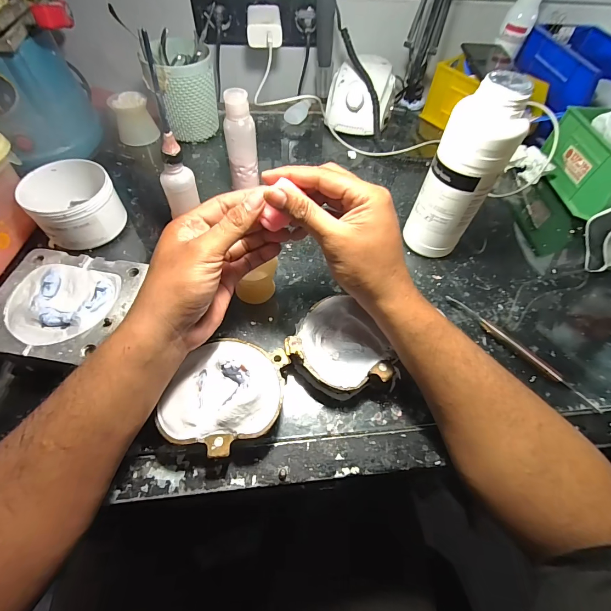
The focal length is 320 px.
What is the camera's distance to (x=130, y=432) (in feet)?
0.766

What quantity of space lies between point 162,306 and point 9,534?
6.17 inches

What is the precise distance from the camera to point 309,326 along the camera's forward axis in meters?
0.317

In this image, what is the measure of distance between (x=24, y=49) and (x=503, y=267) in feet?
2.061

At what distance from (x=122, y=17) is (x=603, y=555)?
0.834m

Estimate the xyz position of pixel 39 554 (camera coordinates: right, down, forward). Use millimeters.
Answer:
(-164, 153, 200)

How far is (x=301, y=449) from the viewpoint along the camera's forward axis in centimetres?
28.5

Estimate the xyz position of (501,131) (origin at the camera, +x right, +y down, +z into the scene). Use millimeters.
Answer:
(169, -150, 280)

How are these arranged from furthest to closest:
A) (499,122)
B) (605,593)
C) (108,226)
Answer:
(108,226) → (499,122) → (605,593)

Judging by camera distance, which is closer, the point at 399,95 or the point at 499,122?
the point at 499,122

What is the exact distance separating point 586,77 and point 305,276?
544 millimetres

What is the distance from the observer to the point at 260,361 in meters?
0.291

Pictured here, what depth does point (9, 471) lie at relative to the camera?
0.645 feet

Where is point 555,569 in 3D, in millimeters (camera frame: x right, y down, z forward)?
(174, 183, 226)

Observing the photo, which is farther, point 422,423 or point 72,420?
point 422,423

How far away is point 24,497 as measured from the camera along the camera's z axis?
194 mm

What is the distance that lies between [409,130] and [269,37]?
0.277 meters

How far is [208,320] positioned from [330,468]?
6.41 inches

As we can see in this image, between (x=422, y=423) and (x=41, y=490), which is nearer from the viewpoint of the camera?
(x=41, y=490)

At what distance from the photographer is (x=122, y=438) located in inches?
9.03

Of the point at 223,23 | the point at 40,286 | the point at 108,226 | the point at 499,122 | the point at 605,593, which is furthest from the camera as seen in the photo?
the point at 223,23

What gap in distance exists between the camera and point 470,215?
0.361 m

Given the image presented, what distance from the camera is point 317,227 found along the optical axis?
0.245 meters
